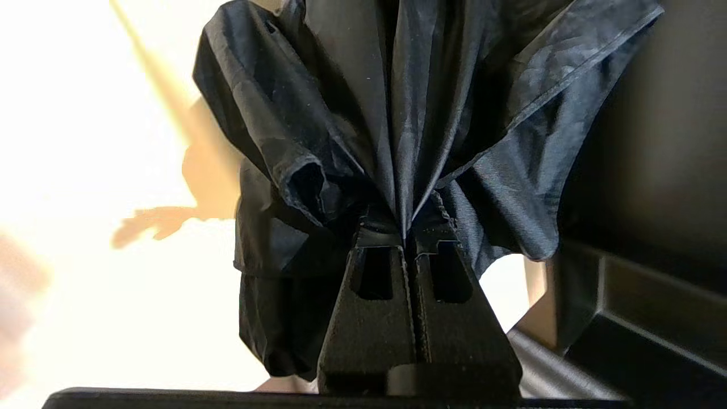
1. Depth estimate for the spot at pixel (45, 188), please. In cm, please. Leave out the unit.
27.9
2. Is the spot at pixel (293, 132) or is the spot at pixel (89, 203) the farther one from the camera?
spot at pixel (89, 203)
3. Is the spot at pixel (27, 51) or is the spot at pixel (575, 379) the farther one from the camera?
spot at pixel (575, 379)
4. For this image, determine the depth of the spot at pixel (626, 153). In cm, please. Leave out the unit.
38.9
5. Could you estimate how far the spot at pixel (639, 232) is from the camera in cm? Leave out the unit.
42.7
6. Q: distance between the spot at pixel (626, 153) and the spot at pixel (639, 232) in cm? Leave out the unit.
10.6
